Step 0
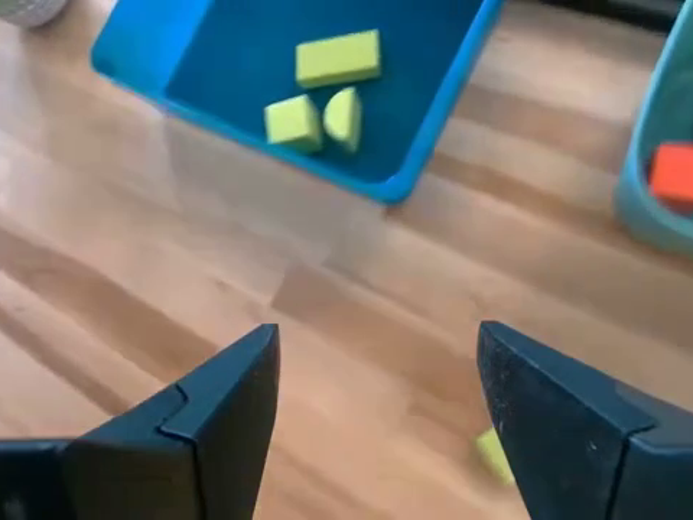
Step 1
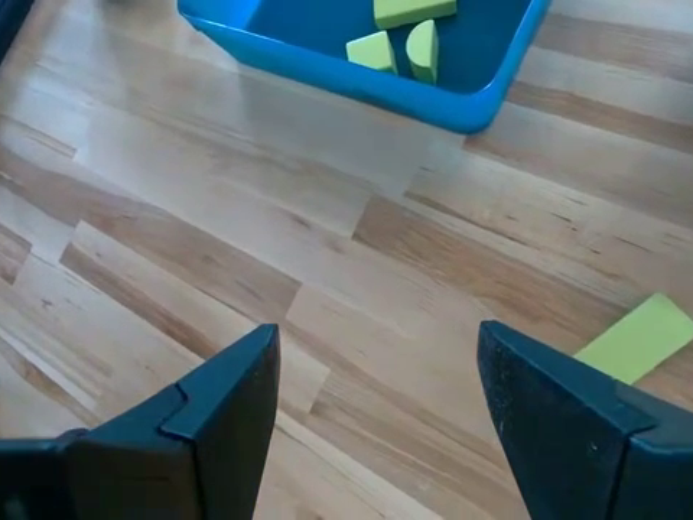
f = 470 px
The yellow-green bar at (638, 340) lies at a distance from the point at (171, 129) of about 389 mm.
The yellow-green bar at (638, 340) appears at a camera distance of 261 mm.
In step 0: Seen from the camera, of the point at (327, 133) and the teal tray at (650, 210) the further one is the point at (327, 133).
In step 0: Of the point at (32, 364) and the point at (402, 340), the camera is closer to the point at (402, 340).
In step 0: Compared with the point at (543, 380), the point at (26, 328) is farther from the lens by 309 mm.
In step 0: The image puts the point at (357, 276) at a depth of 328 mm.
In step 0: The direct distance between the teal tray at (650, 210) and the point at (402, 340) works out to 161 mm.
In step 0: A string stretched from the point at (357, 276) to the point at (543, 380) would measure 251 mm.
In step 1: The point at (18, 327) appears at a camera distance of 422 mm.
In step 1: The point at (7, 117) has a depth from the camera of 487 mm.
